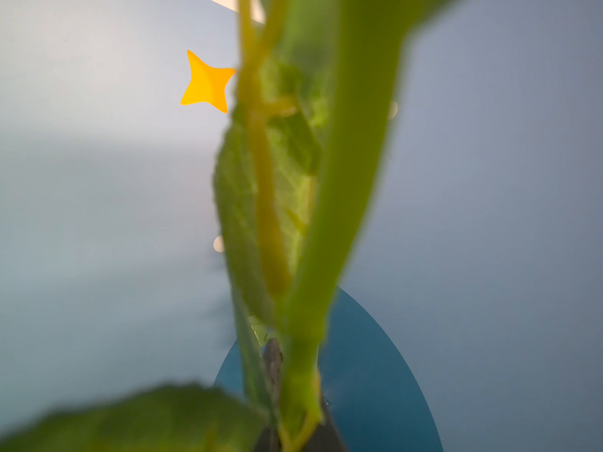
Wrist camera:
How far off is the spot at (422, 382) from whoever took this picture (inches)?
13.6 in

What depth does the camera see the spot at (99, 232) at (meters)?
0.259 m

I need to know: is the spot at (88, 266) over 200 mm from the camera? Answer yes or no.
Yes

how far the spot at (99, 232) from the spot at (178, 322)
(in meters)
0.148 m

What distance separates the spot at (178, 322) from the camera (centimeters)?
33.5 cm

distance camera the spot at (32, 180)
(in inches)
8.5 in

